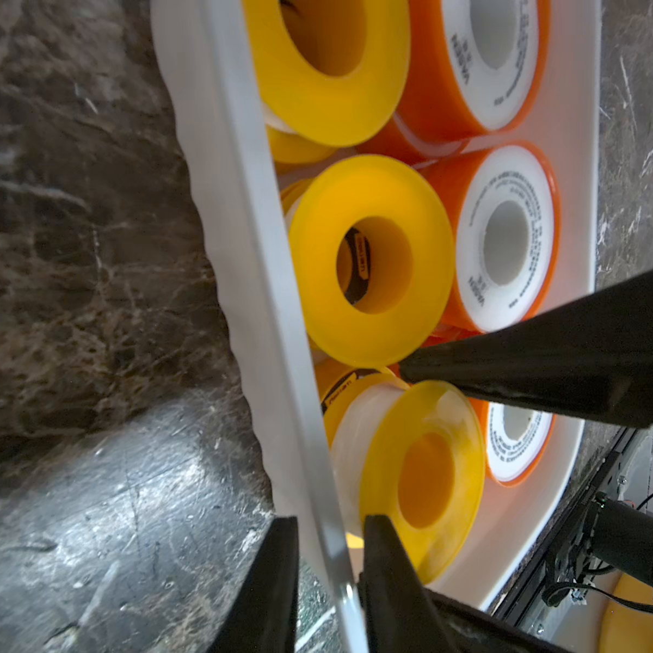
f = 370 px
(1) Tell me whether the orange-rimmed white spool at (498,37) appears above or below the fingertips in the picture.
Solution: above
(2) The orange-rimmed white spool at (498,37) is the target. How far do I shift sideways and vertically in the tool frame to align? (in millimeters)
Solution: 62 millimeters to the right, 116 millimeters up
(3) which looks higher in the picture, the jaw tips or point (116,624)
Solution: the jaw tips
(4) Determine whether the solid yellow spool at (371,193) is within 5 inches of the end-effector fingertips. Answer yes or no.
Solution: yes
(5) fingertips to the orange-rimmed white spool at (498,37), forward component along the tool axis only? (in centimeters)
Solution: roughly 10 centimeters
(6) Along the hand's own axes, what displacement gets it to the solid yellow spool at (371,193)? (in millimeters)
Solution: 12 millimeters to the right, 72 millimeters up, 48 millimeters forward
